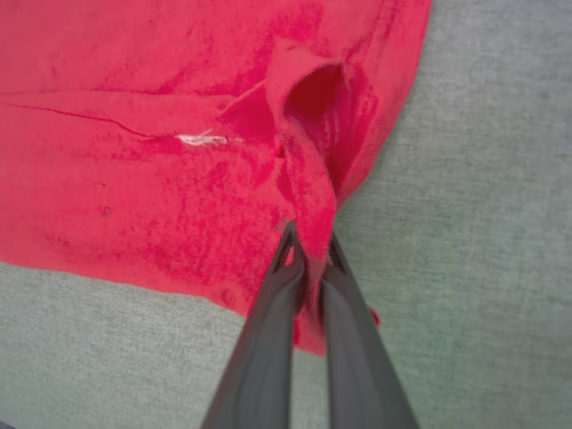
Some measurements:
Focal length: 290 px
<question>How much distance separates the camera from point (245, 230) (centimeters)?</question>
<answer>11.2 cm</answer>
<question>Tell me if point (213, 329) is nearer to the camera than 20 cm. Return a boolean.</question>
<answer>true</answer>
<question>Estimate how far from the lens point (44, 205) is. (in centimeters)</question>
<answer>13.8 cm</answer>
<question>From the camera, how far is point (525, 298) (centimeters)?</question>
<answer>9.4 cm</answer>
<question>Is point (141, 71) further away from the camera than point (494, 271)? Return a boolean.</question>
<answer>true</answer>
